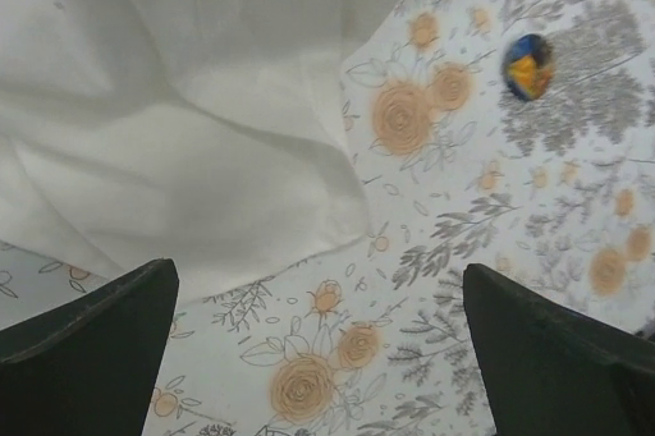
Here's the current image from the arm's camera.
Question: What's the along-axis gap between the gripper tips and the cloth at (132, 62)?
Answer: 5.1 inches.

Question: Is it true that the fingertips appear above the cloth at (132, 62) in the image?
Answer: No.

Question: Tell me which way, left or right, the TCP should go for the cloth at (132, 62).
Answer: Left.

